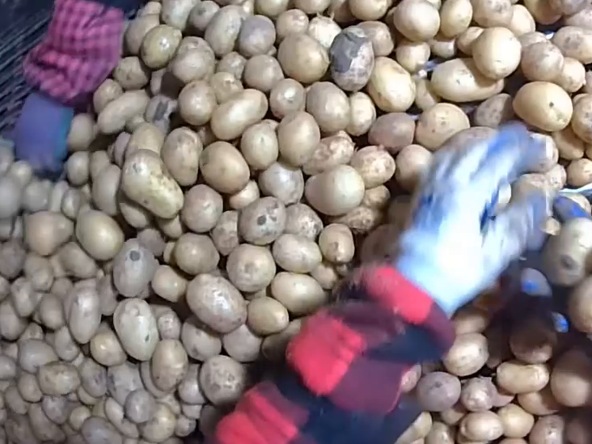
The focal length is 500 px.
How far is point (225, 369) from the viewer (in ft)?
1.682

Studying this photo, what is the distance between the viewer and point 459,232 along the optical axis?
34.0cm

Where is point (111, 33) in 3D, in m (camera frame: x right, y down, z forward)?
(-0.246, -0.224, 0.561)

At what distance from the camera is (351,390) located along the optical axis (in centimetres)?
33.3

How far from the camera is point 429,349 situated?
332 mm

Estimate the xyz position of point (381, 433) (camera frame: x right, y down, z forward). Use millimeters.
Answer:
(61, 172, 376)

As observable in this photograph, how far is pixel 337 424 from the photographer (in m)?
0.352

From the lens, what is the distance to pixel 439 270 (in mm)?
336

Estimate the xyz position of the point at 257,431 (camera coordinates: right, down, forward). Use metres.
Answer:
(-0.037, 0.152, 0.347)

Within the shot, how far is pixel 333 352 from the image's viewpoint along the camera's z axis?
0.339 meters

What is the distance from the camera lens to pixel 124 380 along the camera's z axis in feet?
1.868

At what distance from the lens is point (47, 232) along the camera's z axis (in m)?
0.577
